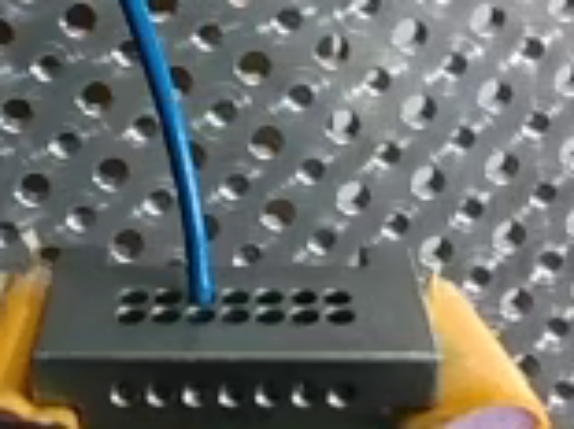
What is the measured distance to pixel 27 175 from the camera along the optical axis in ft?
0.902

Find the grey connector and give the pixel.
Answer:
[235, 334]

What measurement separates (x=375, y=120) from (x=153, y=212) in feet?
0.202

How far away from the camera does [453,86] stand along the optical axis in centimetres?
28.6

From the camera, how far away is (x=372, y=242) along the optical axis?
0.977 feet

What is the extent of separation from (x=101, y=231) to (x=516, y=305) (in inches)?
4.59

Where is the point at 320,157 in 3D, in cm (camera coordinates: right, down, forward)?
(0.9, -1.5, 28.7)

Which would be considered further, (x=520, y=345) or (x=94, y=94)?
(x=520, y=345)

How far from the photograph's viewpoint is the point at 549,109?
0.959 feet

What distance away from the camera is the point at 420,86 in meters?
0.285

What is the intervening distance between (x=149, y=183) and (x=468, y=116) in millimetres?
84

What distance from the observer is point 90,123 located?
0.896ft

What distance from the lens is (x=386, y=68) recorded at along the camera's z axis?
282 millimetres

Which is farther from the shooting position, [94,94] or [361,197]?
[361,197]

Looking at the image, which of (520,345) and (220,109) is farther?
(520,345)

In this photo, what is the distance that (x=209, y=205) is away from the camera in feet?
0.937

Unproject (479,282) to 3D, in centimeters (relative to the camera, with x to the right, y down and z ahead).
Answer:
(5.2, 1.9, 30.9)

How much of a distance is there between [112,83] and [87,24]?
0.016m
